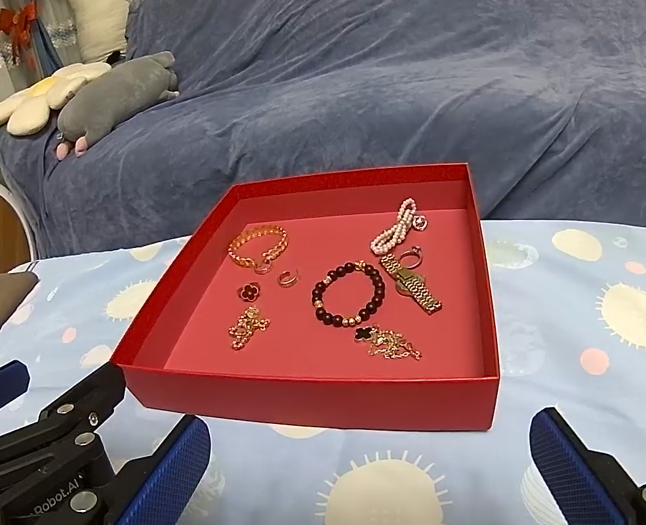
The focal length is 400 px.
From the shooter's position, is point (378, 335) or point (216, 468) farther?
point (378, 335)

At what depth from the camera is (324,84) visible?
873mm

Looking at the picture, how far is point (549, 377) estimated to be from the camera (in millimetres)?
213

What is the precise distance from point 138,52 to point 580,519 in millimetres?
1730

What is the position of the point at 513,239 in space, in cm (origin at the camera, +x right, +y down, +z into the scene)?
(16.5, -2.3, 32.6)

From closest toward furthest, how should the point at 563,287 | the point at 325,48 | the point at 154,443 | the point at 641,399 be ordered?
the point at 641,399 → the point at 154,443 → the point at 563,287 → the point at 325,48

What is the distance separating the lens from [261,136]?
80.5cm

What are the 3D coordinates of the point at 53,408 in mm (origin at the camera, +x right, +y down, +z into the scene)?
(-99, 49, 115)

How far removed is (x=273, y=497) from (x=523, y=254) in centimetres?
26.3

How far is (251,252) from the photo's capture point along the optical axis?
393 mm

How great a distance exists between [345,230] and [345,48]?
2.724 feet

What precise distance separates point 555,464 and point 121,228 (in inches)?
42.89

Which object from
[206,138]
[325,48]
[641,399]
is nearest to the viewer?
[641,399]

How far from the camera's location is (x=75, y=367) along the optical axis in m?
0.31

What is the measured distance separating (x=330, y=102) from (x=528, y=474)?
0.76 metres

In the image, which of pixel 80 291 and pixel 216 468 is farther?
pixel 80 291

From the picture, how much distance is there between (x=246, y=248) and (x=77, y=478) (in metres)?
0.32

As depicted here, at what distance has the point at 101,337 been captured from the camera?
33.6 cm

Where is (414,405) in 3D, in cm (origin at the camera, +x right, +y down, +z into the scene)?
(4.6, 7.2, 19.2)

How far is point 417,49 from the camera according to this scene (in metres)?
0.94

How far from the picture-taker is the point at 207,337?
1.013 feet

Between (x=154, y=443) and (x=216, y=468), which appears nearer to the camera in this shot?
(x=216, y=468)

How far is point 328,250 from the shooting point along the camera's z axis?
366 mm
